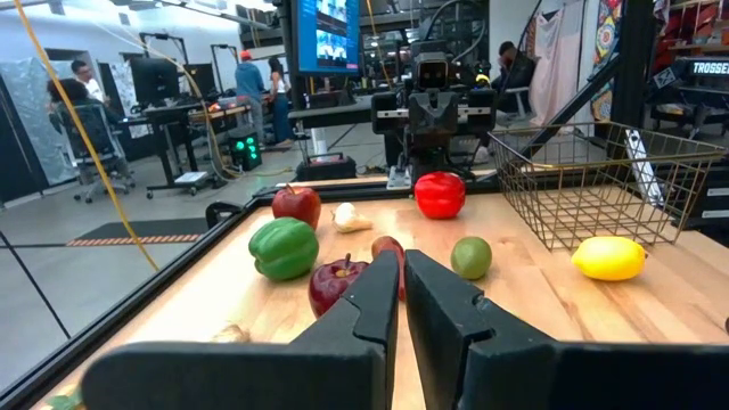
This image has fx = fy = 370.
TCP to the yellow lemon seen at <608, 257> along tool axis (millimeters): 265
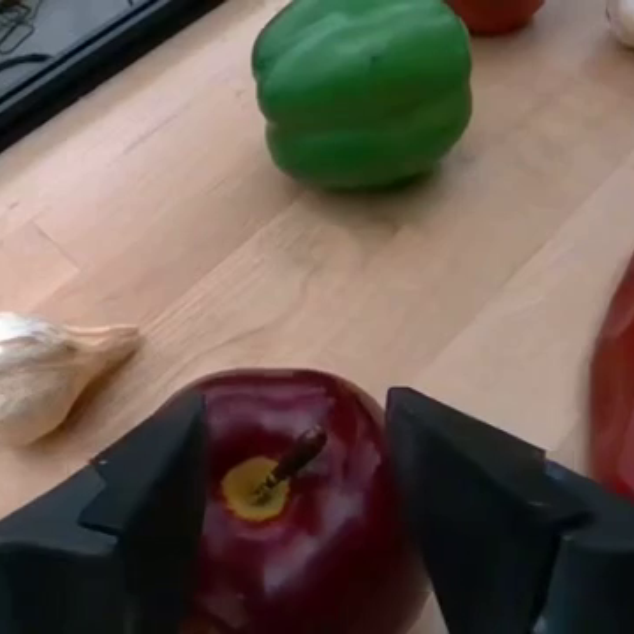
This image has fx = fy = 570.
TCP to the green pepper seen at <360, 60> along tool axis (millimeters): 124
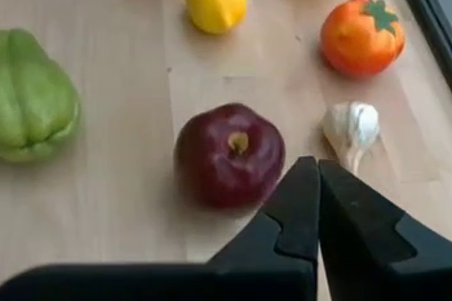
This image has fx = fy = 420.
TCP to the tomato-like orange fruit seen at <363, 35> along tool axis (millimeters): 280
